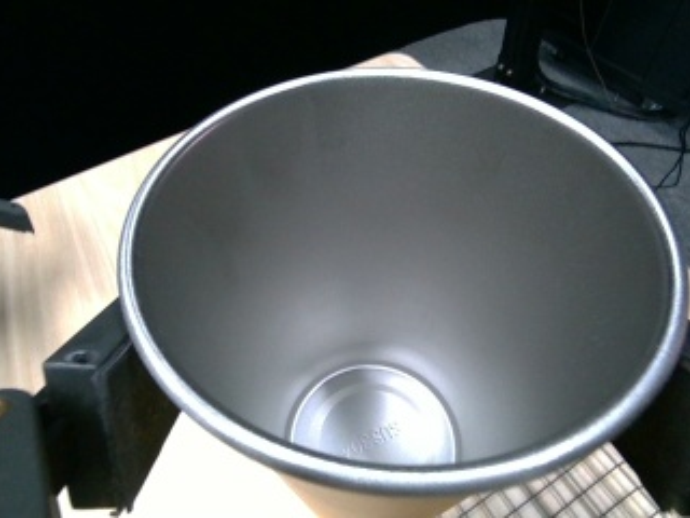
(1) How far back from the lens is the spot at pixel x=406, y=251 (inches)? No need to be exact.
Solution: 5
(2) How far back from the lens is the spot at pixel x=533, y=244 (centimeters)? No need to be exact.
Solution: 9
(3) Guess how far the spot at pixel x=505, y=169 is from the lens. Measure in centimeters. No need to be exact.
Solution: 9
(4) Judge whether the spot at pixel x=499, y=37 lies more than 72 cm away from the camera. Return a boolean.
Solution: true
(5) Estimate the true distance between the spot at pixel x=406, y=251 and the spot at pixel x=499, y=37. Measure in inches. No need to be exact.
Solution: 72
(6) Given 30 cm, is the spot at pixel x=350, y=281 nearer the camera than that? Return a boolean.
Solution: true
